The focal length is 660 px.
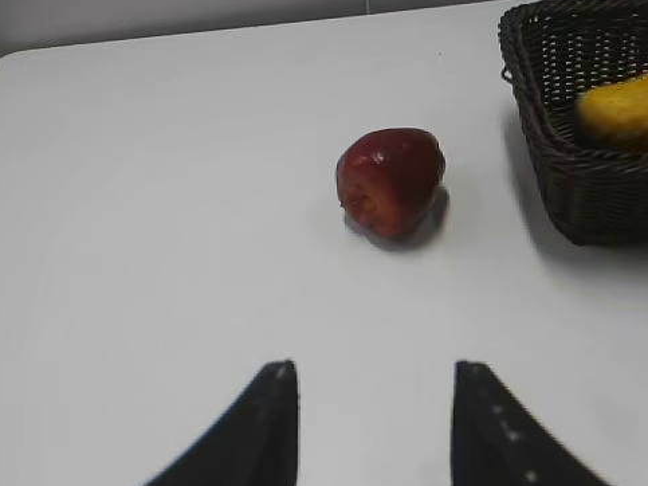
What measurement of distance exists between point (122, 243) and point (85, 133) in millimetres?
150

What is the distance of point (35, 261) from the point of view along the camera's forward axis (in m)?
0.48

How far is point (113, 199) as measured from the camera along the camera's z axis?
0.52 m

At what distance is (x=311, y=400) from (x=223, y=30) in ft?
1.49

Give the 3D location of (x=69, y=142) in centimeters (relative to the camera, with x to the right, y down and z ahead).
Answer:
(-21.6, -8.5, 57.7)

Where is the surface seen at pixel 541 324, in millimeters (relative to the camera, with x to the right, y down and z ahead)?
(131, 49, 392)

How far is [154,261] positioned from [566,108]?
33.2cm

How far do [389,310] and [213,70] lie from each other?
0.33 meters

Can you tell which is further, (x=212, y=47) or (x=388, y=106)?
(x=212, y=47)

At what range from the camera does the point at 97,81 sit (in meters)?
0.64

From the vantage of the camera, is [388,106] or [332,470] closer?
[332,470]

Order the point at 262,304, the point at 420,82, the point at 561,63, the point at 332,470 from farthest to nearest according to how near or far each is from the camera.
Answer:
the point at 420,82, the point at 561,63, the point at 262,304, the point at 332,470

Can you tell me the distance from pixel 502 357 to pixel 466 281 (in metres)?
0.06

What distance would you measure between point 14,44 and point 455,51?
1.503 ft

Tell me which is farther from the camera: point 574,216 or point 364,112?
point 364,112

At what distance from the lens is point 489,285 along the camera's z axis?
41.6 centimetres

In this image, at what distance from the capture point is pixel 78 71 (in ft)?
2.15

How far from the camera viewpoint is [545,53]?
493mm

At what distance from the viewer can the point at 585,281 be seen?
16.11 inches

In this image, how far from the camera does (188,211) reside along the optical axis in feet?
1.64

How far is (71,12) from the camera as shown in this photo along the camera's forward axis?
2.233ft

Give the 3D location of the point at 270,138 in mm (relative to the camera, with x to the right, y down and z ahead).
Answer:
(-44, -86, 547)

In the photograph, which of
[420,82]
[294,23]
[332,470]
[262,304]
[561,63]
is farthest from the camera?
[294,23]
